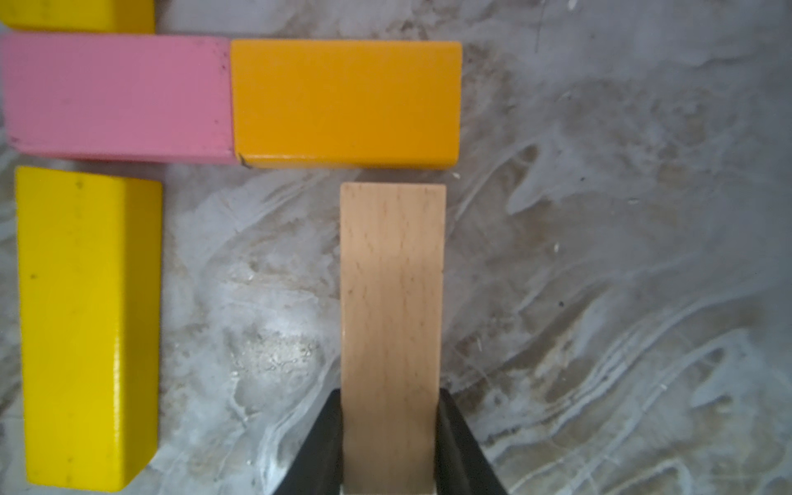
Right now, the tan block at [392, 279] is 0.05 m from the gripper tips.
